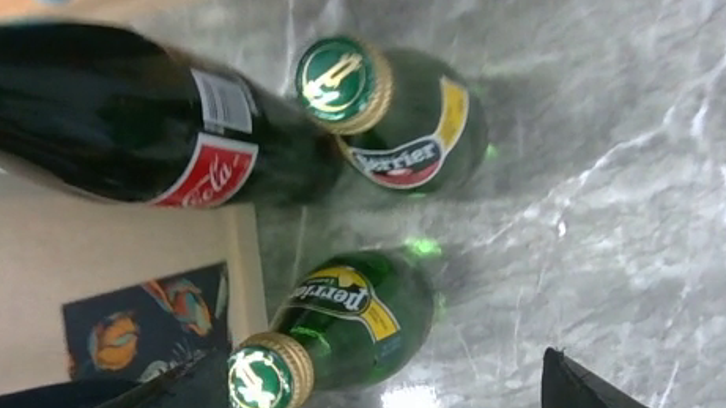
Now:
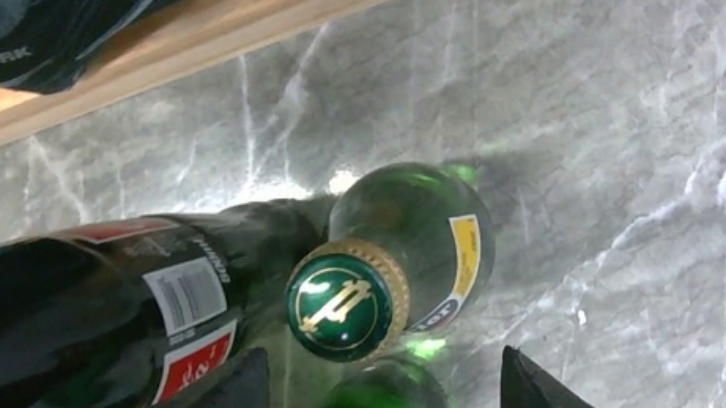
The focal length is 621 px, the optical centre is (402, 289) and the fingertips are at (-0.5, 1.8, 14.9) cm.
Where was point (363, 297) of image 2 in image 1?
[355, 68]
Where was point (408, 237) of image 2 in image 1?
[405, 71]
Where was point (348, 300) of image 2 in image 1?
[343, 69]
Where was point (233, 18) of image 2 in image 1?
out of view
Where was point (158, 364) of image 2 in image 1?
[191, 144]
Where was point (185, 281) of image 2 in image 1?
[222, 91]
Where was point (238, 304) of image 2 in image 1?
[261, 142]
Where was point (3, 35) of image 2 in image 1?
out of view
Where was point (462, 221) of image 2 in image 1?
[454, 86]
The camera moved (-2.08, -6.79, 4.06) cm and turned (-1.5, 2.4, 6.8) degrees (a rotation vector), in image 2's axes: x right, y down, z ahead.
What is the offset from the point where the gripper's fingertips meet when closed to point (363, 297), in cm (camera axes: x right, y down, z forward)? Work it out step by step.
Same point in image 1: (355, 68)
Lens distortion: small
Corrected for the turn = (355, 68) rotated by (1.5, -2.4, -6.8) degrees = (301, 57)
Shift in y = 57 − 297 = -240 px
Pixels from centre = 57 − 289 = -232 px
Depth = (focal length × move down − pixels from centre × move ahead) / shift = (621 × (-6.79) − (-232) × 4.06) / (-240) = (-4216.59 − (-941.92)) / (-240) = -3274.67 / (-240) = 13.6 cm
Right of the camera = (x − centre x) × depth / focal length = (363 − 402) × 13.6 / 621 = -0.9 cm
Down from the camera = (y − centre y) × depth / focal length = (297 − 289) × 13.6 / 621 = 0.2 cm
Offset = (right, down, depth) − fingertips = (-0.9, 0.2, 13.6) − (-0.5, 1.8, 14.9) = (-0.4, -1.6, -1.3) cm
If I closed now, would that point be between the fingertips? no
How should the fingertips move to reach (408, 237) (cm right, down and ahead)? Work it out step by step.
Same point in image 1: (405, 71)
Lens distortion: small
Corrected for the turn = (405, 71) rotated by (1.5, -2.4, -6.8) degrees = (352, 55)
Shift in y = 55 − 237 = -182 px
Pixels from centre = 55 − 289 = -234 px
Depth = (focal length × move down − pixels from centre × move ahead) / shift = (621 × (-6.79) − (-234) × 4.06) / (-182) = (-4216.59 − (-950.04)) / (-182) = -3266.55 / (-182) = 17.9 cm
Right of the camera = (x − centre x) × depth / focal length = (408 − 402) × 17.9 / 621 = 0.2 cm
Down from the camera = (y − centre y) × depth / focal length = (237 − 289) × 17.9 / 621 = -1.5 cm
Offset = (right, down, depth) − fingertips = (0.2, -1.5, 17.9) − (-0.5, 1.8, 14.9) = (0.7, -3.3, 3.0) cm
If I closed now, would that point be between the fingertips? no
